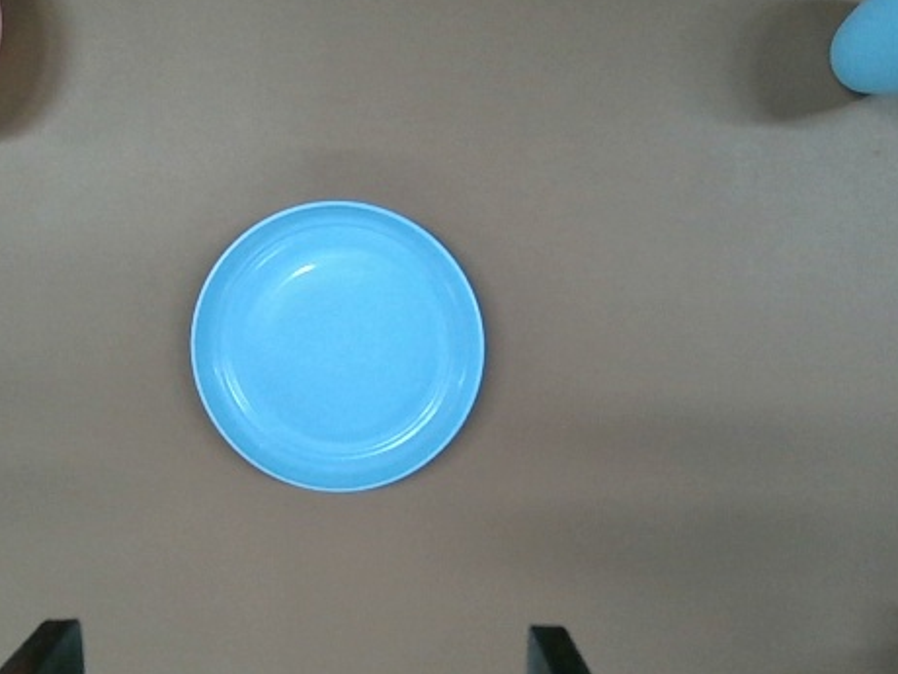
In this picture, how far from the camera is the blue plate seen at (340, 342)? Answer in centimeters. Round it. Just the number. 53
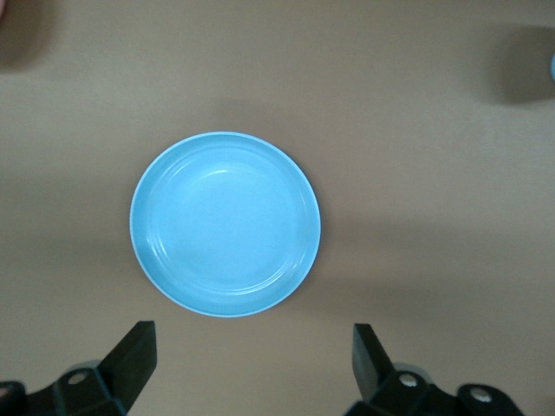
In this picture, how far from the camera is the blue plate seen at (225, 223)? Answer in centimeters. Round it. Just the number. 37
